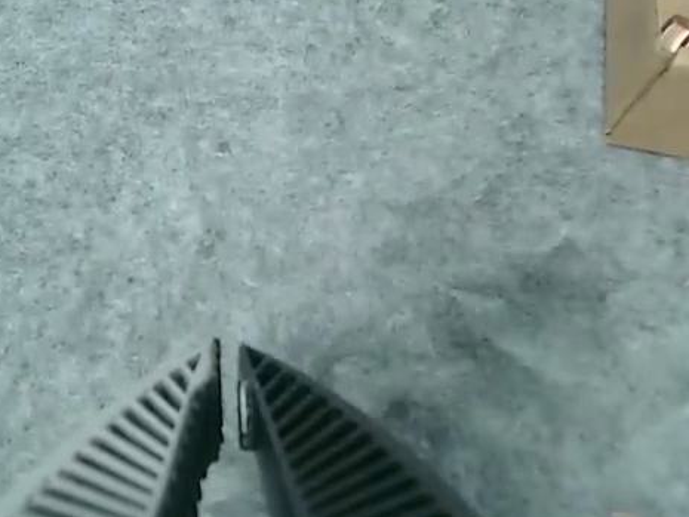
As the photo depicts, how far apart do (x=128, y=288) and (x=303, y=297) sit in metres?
0.049

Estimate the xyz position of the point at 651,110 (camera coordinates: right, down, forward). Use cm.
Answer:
(8.6, -4.2, 19.6)

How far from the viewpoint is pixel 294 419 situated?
0.103 meters

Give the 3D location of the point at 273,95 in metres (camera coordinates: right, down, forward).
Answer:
(-0.023, -0.053, 0.215)

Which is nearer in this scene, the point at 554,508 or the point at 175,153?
the point at 554,508

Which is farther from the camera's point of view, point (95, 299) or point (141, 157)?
point (141, 157)

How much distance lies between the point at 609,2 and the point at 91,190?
185 millimetres

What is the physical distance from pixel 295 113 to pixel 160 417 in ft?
0.430

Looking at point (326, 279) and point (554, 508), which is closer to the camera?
point (554, 508)

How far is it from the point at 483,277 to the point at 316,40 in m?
0.100

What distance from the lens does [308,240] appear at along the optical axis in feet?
0.629

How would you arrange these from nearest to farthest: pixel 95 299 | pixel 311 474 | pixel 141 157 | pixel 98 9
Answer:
pixel 311 474 → pixel 95 299 → pixel 141 157 → pixel 98 9

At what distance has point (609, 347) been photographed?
0.184 meters

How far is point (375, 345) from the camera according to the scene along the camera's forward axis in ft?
0.587

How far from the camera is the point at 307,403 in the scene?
10.7 cm

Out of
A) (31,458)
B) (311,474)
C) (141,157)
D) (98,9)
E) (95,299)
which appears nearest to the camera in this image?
(311,474)

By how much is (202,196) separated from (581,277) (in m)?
0.111

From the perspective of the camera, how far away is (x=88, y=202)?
0.193 meters

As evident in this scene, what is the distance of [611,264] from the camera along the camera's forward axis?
0.641 ft

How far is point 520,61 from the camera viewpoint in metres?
0.227

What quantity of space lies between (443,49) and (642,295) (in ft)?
0.330

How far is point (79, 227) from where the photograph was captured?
0.620 feet

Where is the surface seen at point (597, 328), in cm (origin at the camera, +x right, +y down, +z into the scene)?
(6.8, 1.9, 18.6)
